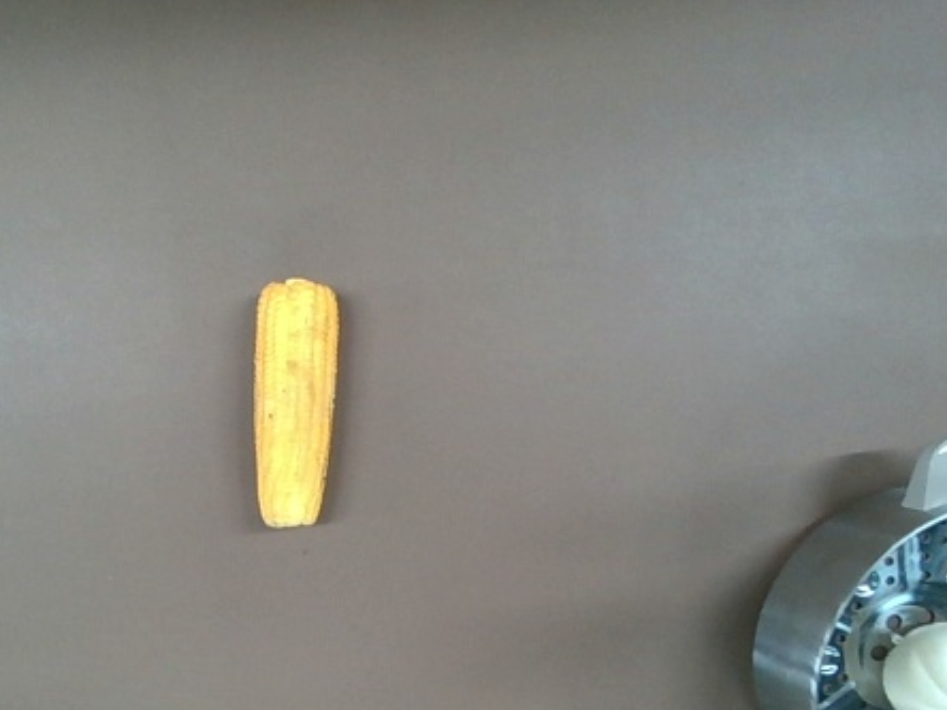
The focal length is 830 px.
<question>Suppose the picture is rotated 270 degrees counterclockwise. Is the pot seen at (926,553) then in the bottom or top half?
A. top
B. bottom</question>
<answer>B</answer>
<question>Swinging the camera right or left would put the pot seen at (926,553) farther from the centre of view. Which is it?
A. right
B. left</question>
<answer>B</answer>
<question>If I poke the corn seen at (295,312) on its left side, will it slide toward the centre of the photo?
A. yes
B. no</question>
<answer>A</answer>
